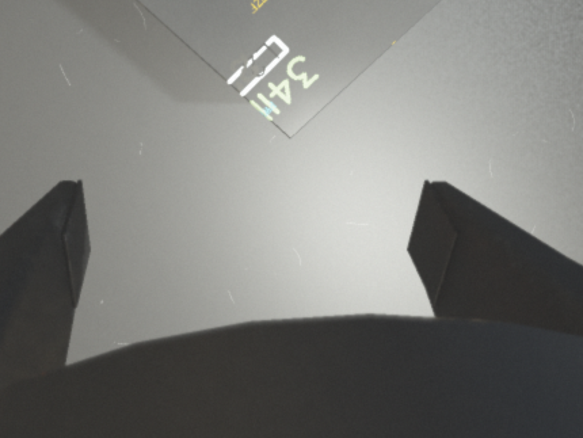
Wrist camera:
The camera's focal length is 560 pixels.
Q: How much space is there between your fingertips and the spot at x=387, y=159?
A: Approximately 0.194 metres.
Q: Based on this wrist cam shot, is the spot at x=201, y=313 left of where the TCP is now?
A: Yes.
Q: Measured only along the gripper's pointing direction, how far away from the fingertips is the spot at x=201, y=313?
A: Approximately 0.139 metres.
